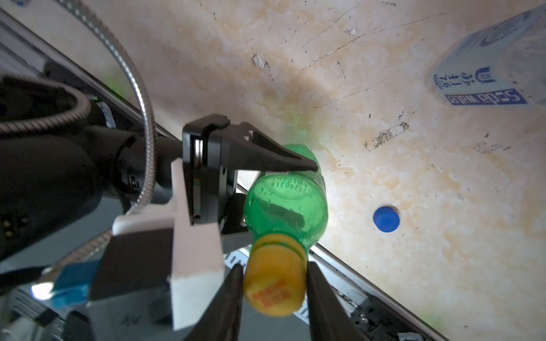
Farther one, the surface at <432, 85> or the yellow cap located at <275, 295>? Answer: the surface at <432, 85>
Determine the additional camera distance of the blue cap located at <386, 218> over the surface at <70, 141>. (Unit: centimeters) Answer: around 14.1 cm
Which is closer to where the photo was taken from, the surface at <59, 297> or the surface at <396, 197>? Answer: the surface at <59, 297>
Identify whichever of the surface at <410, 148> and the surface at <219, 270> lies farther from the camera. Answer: the surface at <410, 148>
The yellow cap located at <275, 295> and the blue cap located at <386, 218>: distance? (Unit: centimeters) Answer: around 24.6 cm
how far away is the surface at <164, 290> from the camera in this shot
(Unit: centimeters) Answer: around 6.9 cm
